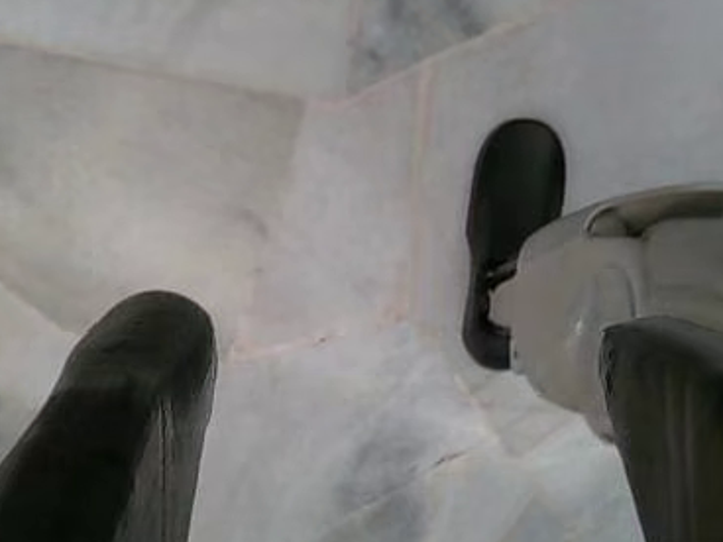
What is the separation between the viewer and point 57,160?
62.9cm

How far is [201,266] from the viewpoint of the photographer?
2.091 ft

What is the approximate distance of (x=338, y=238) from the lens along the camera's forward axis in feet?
2.055

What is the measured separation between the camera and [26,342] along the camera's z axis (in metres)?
0.659

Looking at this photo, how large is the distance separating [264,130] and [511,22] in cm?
20.1

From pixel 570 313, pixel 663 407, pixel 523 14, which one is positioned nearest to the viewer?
pixel 663 407

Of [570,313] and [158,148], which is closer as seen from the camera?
[570,313]

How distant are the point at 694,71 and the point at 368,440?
1.249 feet

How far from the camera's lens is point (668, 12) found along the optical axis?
1.936 ft

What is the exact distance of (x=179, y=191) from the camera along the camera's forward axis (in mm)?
627

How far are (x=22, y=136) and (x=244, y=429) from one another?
294 millimetres

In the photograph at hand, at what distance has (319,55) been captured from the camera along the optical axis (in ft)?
1.975

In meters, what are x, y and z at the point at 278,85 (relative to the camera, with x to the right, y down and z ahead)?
(-0.063, -0.140, 0.608)

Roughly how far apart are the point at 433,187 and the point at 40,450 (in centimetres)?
56.2

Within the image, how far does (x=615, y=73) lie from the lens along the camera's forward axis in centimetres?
59.5

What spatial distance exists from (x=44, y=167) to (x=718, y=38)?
523 mm

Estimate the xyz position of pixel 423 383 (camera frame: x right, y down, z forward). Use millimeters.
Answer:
(50, 92, 644)

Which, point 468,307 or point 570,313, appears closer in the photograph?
point 570,313

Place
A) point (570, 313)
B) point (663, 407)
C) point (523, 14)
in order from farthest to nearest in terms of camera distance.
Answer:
point (523, 14)
point (570, 313)
point (663, 407)

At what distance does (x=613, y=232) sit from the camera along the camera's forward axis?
11.51 inches

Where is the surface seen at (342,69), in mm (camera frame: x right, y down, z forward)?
(-14, -151, 603)

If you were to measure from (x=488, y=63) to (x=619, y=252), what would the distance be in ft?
1.155
